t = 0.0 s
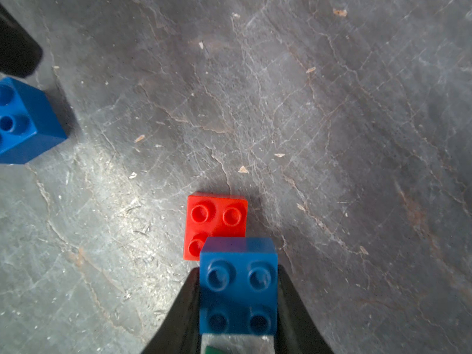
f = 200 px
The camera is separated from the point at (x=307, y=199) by 5 inches.
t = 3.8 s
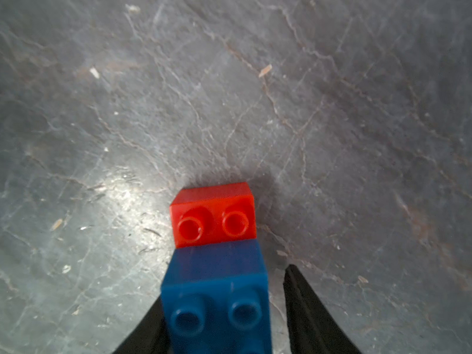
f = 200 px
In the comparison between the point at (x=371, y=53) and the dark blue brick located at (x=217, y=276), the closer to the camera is the dark blue brick located at (x=217, y=276).
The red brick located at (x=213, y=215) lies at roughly 3 inches from the camera.
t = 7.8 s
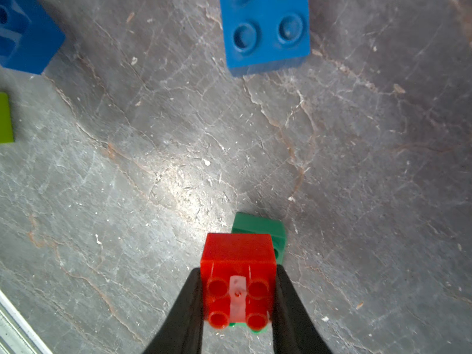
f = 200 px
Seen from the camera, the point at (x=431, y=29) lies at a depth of 4 inches.
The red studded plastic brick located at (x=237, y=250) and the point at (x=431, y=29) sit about 5 inches from each other.
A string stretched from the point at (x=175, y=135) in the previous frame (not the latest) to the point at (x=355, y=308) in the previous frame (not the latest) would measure 5 inches.
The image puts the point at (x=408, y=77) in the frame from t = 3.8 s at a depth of 3 inches.
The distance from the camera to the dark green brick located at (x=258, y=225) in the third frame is 5 inches.
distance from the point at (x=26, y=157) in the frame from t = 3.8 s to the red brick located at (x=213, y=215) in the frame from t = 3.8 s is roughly 3 inches
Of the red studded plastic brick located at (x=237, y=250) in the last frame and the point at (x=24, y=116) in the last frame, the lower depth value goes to the red studded plastic brick located at (x=237, y=250) in the last frame.
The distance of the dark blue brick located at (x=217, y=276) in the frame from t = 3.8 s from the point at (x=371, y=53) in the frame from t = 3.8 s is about 4 inches.
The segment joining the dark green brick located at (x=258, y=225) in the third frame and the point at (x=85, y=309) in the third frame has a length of 7 inches.
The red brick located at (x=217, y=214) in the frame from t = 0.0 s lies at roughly 4 inches from the camera.
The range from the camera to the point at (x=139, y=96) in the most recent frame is 5 inches.
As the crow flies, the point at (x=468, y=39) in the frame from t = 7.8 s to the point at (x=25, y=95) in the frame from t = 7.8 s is 10 inches.
